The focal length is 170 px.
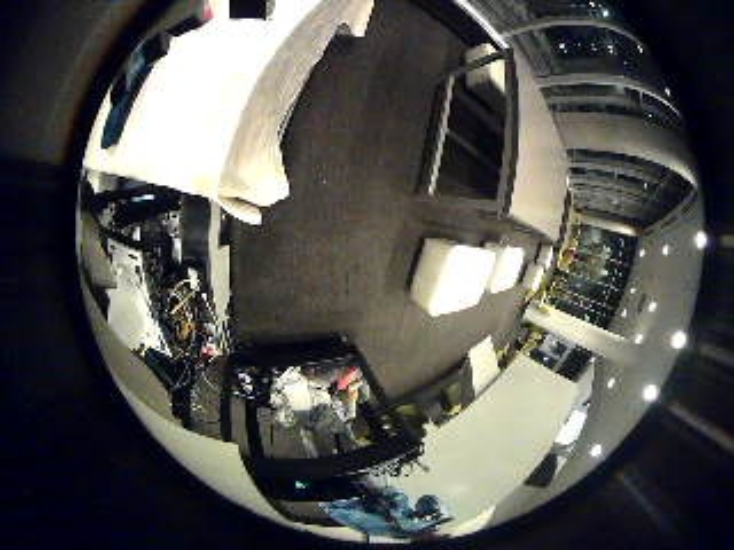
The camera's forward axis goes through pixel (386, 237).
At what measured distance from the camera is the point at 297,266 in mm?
939

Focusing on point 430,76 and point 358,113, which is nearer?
point 358,113

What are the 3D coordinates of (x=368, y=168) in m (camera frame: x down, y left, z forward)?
(-0.382, 0.157, 1.069)

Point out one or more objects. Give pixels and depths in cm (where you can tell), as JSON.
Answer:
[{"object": "dark framed cabinet", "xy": [469, 138], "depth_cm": 141.8}, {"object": "cluttered equipment rack", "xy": [310, 402]}, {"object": "white table", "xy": [207, 113]}]

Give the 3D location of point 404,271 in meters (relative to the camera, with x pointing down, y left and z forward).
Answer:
(0.355, -0.099, 1.389)

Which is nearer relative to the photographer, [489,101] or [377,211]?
[377,211]

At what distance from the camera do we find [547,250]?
10.557 ft

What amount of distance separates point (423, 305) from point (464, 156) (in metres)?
1.344

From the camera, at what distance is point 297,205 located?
88.6cm

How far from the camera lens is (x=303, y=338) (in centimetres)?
101.6

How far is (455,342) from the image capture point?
219.9 centimetres

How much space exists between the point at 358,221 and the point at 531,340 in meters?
5.995

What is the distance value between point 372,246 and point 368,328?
0.724m

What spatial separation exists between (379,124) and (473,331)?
123.97 inches

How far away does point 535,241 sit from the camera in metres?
3.259

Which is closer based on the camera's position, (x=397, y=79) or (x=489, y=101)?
(x=397, y=79)

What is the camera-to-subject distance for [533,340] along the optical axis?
3.545m

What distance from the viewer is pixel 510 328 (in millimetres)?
3931
